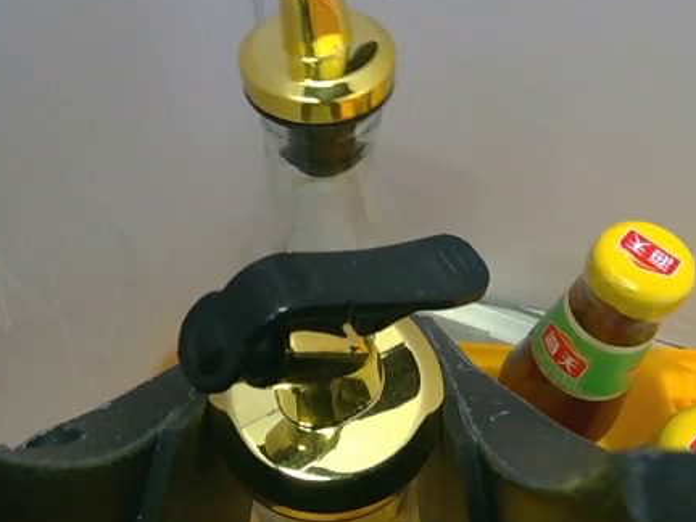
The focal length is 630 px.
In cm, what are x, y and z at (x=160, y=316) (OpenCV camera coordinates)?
(-8.2, 2.4, 28.0)

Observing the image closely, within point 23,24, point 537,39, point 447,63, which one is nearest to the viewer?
point 23,24

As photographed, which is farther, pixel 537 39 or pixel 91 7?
pixel 537 39

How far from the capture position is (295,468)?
91 mm

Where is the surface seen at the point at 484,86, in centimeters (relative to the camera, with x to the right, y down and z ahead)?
(6.2, -8.0, 28.6)

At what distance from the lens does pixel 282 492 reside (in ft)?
0.30

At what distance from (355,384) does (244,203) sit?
0.808 feet

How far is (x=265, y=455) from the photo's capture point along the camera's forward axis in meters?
0.09

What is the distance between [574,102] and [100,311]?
213 millimetres

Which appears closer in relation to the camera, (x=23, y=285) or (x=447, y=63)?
(x=23, y=285)

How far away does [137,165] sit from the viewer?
22.5 centimetres

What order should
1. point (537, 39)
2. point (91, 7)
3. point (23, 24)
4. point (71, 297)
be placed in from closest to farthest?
1. point (23, 24)
2. point (91, 7)
3. point (71, 297)
4. point (537, 39)

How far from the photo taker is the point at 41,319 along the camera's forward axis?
200 millimetres

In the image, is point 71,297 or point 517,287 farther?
point 517,287

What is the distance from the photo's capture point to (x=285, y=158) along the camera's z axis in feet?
0.51

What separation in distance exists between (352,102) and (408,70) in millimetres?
171

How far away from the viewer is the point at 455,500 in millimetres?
74

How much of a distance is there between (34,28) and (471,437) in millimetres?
149

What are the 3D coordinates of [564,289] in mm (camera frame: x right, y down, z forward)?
(131, 17, 376)

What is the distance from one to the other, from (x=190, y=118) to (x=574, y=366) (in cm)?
17.4

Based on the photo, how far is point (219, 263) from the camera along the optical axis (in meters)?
0.33

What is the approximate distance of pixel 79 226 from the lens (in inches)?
8.01

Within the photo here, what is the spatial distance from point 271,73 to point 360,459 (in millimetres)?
83
